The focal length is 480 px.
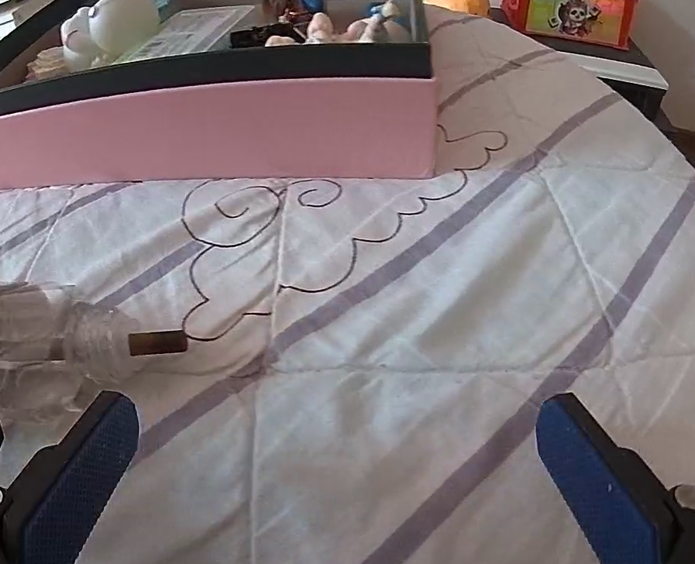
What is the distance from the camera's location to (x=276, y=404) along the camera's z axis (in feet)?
0.435

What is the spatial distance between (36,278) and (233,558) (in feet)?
0.458

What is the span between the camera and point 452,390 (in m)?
0.132

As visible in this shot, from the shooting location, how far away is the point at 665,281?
0.149 metres

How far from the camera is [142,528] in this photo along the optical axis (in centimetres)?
10.9

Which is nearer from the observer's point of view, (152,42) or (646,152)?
(646,152)

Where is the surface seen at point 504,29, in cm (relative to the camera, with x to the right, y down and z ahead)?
(11.3, -17.8, 29.4)

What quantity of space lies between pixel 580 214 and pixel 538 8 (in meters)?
1.084

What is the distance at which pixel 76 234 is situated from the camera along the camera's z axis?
0.184m

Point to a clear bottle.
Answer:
[49,352]

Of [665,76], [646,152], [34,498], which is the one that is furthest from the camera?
[665,76]

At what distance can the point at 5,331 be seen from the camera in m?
0.118

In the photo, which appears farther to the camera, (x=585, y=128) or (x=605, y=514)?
(x=585, y=128)

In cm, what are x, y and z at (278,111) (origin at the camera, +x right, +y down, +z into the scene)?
(-2.6, -6.5, 17.5)

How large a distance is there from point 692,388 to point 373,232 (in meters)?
0.126

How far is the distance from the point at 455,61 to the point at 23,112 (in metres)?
0.237

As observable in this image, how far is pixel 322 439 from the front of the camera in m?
0.125

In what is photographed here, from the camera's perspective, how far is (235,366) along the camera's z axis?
14.2 cm
